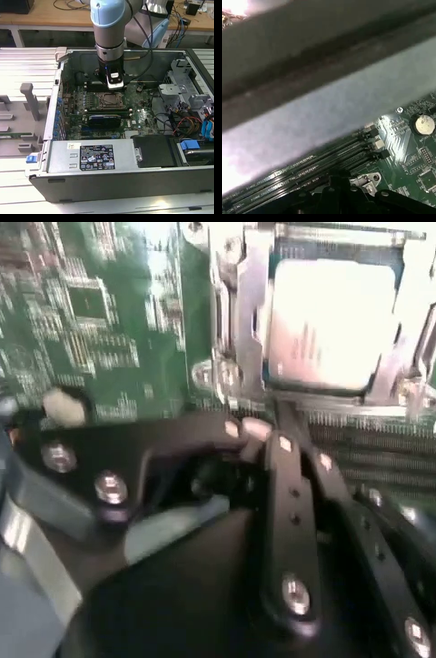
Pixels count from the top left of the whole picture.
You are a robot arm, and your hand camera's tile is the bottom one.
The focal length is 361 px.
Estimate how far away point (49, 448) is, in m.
0.071
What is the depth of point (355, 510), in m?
0.099
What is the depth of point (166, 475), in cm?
9.5
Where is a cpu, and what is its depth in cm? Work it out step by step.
Location: (332, 324)
Edge pixels: (322, 389), (341, 261)
Size in pixels = sqrt((341 - 322)**2 + (389 - 261)**2) = 129 px
Physical size ~ 4.7 cm
Distance from the camera = focal length * physical size / size in pixels = 361 * 4.7 / 129 = 13.2 cm
